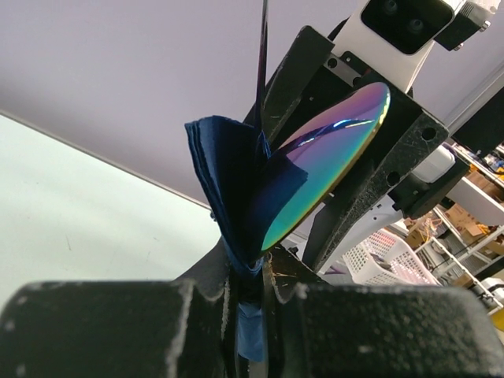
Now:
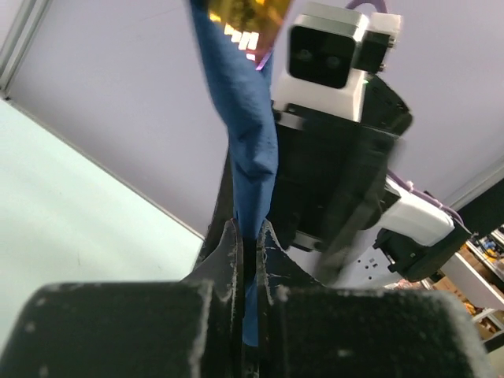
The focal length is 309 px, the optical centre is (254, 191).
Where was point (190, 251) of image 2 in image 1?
[187, 218]
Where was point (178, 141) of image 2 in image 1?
[151, 107]
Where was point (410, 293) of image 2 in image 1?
on the gripper
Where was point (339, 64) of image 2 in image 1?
moved
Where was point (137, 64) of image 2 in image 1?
[87, 29]
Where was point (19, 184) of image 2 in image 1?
out of view
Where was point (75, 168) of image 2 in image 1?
[49, 154]
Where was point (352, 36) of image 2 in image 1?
moved
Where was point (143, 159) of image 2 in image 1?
[121, 133]
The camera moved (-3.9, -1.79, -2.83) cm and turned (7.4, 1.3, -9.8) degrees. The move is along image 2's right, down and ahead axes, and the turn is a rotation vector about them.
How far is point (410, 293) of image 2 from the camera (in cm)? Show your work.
Match in image 1: it moves with the camera, so can't triangulate
Estimated depth ≈ 3.4 cm
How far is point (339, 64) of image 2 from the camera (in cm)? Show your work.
Match in image 1: it moved, so can't triangulate
Estimated depth ≈ 19.6 cm
